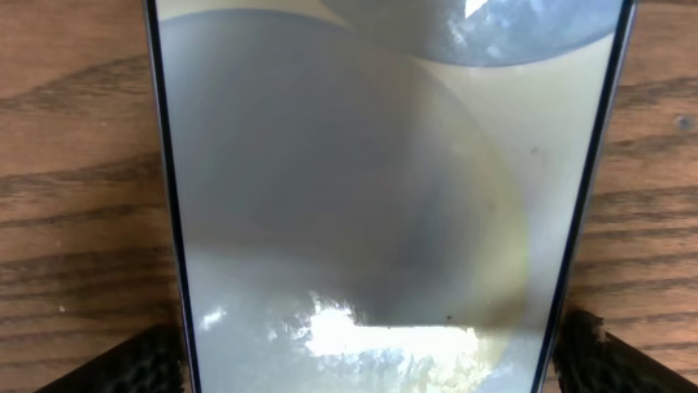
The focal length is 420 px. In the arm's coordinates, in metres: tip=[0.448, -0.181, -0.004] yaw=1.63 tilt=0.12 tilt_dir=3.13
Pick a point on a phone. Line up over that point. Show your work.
Phone: pixel (385, 92)
Where the gripper would land: (352, 347)
Offset right in the picture ≈ 0.006 m
Offset up in the picture ≈ 0.057 m
Picture right, in the arm's axes = (cos(yaw), sin(yaw)) = (cos(1.63), sin(1.63)) = (-0.059, 0.998)
Picture up, in the arm's axes = (-sin(yaw), cos(yaw)) = (-0.998, -0.059)
Move = offset right · picture right + offset up · picture up = 0.006 · (-0.059, 0.998) + 0.057 · (-0.998, -0.059) = (-0.057, 0.003) m
Goal = tip + move = (0.448, -0.181) + (-0.057, 0.003) = (0.391, -0.178) m
Distance to move = √((-0.057)² + 0.003²) = 0.057 m
Already lined up (within 0.02 m)? 0.057 ≥ 0.02, so no
